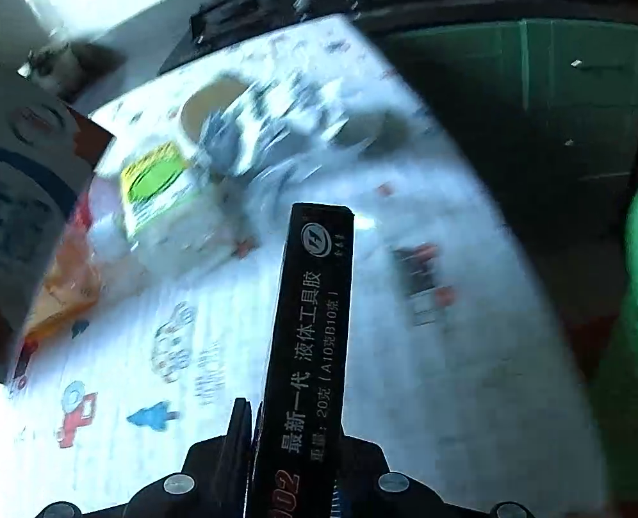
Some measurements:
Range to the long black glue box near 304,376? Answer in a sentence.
The estimated depth of the long black glue box near 304,376 from the camera is 3.6 in.
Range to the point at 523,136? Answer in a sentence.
The estimated depth of the point at 523,136 from the camera is 30.4 in.
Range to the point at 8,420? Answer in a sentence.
The estimated depth of the point at 8,420 from the camera is 7.9 in.
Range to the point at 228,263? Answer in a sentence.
The estimated depth of the point at 228,263 from the camera is 9.4 in.
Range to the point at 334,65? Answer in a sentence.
The estimated depth of the point at 334,65 from the camera is 16.2 in.
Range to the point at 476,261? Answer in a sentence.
The estimated depth of the point at 476,261 from the camera is 7.6 in.
